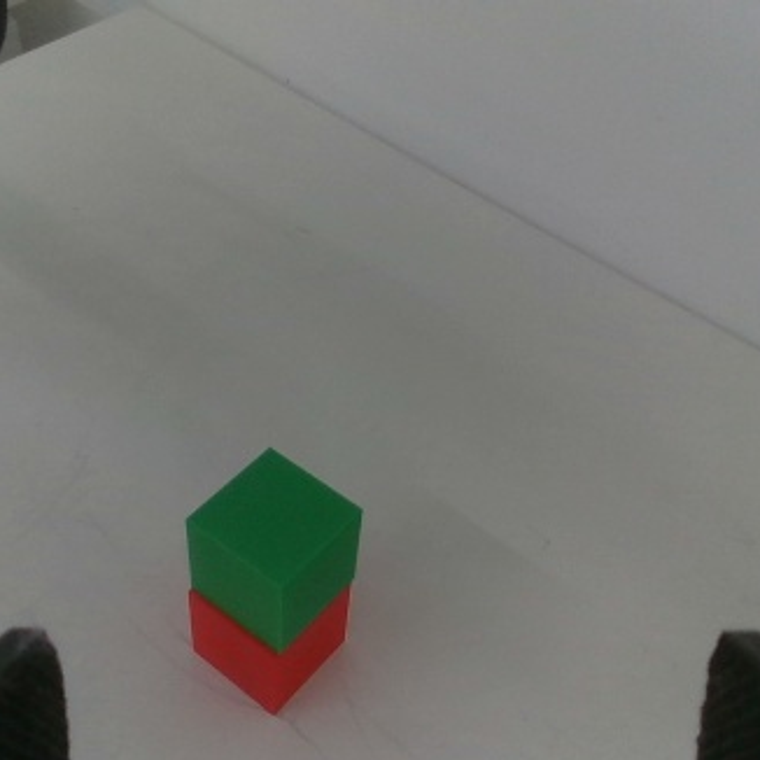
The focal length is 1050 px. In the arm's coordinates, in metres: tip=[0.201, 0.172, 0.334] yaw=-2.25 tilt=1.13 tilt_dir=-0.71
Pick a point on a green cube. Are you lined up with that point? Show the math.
Green cube: pixel (273, 532)
Going straight down, the gripper lands: below the image
Gap right in the image ≈ -0.016 m
Gap up in the image ≈ 0.194 m
Image right, in the arm's axes = (cos(yaw), sin(yaw)) = (cos(-2.25), sin(-2.25)) = (-0.628, -0.778)
Image up, in the arm's axes = (-sin(yaw), cos(yaw)) = (0.778, -0.628)
Move = gap right * image right + gap up * image up = -0.016 * (-0.628, -0.778) + 0.194 * (0.778, -0.628) = (0.161, -0.109) m
Goal = tip + move = (0.201, 0.172) + (0.161, -0.109) = (0.362, 0.063) m
Distance to move = sqrt(0.161^2 + (-0.109)^2) = 0.194 m
Lined up (within 0.02 m)? 0.194 >= 0.02, so no
